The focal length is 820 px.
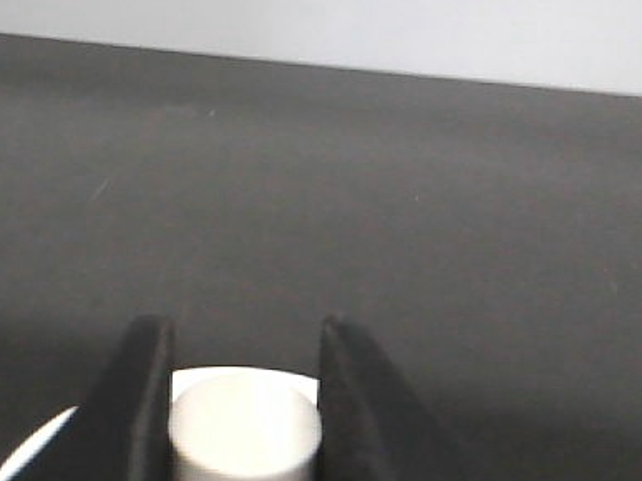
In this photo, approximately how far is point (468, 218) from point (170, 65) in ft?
1.091

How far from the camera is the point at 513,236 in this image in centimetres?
47.8

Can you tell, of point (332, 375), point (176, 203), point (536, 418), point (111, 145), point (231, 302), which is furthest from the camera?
point (111, 145)

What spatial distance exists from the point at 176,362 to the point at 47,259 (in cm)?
10.7

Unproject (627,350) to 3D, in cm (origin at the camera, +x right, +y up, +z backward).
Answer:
(13.8, -4.9, -39.3)

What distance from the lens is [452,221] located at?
1.601 ft

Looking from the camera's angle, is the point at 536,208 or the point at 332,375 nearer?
the point at 332,375

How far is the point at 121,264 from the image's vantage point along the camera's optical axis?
1.355 feet

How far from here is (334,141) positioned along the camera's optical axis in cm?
58.2

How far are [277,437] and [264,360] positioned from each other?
0.246m

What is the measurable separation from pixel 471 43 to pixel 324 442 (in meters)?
0.649

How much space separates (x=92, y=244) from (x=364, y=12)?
38.4cm

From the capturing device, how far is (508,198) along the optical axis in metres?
0.521

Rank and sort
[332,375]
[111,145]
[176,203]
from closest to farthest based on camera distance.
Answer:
[332,375] < [176,203] < [111,145]

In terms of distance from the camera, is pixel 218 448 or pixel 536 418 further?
pixel 536 418

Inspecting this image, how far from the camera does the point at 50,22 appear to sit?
747 mm

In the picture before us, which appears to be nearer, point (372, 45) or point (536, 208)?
point (536, 208)

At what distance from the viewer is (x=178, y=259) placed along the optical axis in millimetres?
421

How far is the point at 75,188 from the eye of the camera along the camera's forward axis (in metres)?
0.483

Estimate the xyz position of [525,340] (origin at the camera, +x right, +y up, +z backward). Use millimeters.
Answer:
(93, -45, -391)

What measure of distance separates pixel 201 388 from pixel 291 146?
1.495 feet

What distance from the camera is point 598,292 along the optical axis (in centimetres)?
43.4

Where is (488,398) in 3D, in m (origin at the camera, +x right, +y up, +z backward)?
(0.068, -0.065, -0.353)
